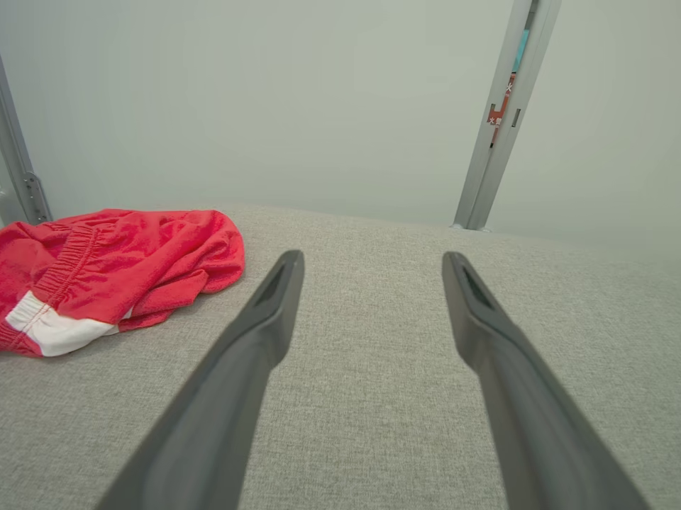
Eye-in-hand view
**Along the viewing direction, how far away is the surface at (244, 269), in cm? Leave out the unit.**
33.5

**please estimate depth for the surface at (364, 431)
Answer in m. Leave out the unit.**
0.209

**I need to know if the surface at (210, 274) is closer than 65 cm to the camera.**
Yes

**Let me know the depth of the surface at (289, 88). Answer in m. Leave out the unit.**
0.666

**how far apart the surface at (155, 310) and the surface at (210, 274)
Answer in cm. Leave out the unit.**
5.3

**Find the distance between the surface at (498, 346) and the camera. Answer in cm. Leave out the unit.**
7.3

